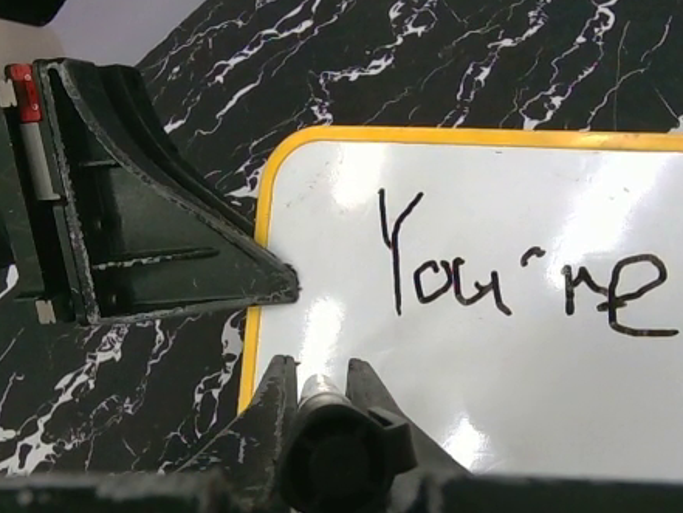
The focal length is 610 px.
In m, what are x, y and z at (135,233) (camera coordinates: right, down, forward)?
(-0.082, -0.009, 0.241)

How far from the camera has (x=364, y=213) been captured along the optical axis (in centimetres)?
23.6

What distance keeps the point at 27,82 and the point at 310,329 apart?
0.453 ft

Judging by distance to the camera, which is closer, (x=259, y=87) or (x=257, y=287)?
(x=257, y=287)

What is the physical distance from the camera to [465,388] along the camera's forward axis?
0.22 meters

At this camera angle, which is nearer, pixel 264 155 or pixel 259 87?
pixel 264 155

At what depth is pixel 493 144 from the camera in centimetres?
21.9

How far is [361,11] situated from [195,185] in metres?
0.39

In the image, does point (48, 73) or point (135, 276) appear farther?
point (135, 276)

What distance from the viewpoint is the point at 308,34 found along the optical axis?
22.79 inches

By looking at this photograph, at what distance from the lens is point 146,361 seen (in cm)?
41.1

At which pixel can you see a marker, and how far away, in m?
(338,456), 0.080 m

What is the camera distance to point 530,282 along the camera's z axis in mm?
212

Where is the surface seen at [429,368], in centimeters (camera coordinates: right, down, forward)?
(3.3, 4.1, 22.2)

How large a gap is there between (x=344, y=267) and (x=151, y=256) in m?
0.08

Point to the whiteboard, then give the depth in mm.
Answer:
(578,402), 202 mm

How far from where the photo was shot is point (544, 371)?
0.680ft

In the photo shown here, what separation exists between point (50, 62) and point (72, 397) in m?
0.27

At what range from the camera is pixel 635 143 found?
0.658 feet
